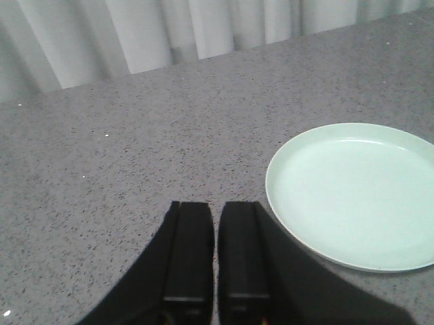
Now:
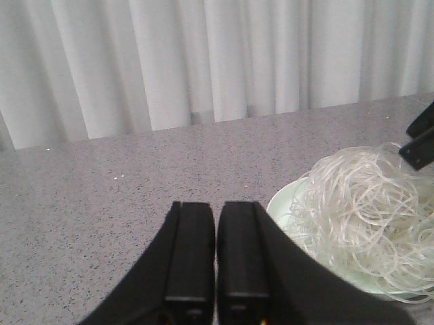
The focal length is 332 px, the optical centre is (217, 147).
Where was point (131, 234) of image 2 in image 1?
[126, 207]
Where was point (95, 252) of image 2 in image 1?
[91, 230]
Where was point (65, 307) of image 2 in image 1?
[69, 295]
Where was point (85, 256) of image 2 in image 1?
[81, 236]
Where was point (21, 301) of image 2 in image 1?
[23, 290]
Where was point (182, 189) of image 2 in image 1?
[172, 149]
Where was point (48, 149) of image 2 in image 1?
[19, 104]
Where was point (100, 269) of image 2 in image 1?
[99, 249]
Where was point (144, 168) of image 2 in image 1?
[129, 124]
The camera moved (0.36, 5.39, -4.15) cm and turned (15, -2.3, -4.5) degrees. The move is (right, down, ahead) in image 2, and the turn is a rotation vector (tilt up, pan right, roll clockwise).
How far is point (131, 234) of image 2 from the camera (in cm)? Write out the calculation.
Same point in image 1: (126, 207)
Lens distortion: small
With the camera's turn undone = (126, 207) rotated by (-15, 2.3, 4.5) degrees = (125, 295)
Parallax in y = 295 − 234 = 61 px
Pixels from centre = 295 − 147 = 148 px
Depth = (focal length × move down − pixels from centre × move ahead) ÷ parallax = (332 × 5.39 − 148 × (-4.15)) ÷ 61 = (1789.48 − (-614.2)) ÷ 61 = 2403.68 ÷ 61 = 39.4 cm
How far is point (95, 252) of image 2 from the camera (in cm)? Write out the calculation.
Same point in image 1: (91, 230)
Lens distortion: small
With the camera's turn undone = (91, 230) rotated by (-15, 2.3, 4.5) degrees = (84, 318)
Parallax in y = 318 − 252 = 66 px
Pixels from centre = 318 − 147 = 171 px
Depth = (focal length × move down − pixels from centre × move ahead) ÷ parallax = (332 × 5.39 − 171 × (-4.15)) ÷ 66 = (1789.48 − (-709.65)) ÷ 66 = 2499.13 ÷ 66 = 37.9 cm
